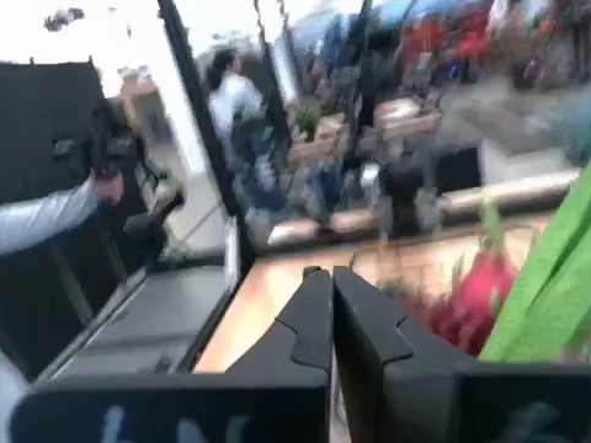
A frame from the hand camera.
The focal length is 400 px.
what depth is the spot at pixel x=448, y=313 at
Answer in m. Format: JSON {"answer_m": 0.46}
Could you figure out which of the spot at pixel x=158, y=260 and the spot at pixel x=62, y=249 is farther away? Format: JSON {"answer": "spot at pixel x=62, y=249"}
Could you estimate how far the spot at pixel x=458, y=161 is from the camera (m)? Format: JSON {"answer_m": 2.22}
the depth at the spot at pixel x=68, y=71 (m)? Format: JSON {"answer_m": 3.01}
